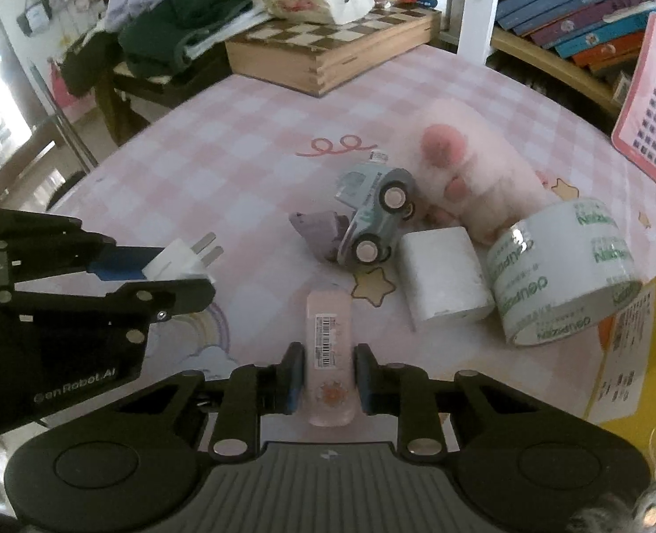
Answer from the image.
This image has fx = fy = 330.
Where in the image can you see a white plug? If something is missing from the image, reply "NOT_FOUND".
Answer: (186, 259)
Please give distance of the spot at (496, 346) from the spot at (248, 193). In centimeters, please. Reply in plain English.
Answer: approx 19.7 cm
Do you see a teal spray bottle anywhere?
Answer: No
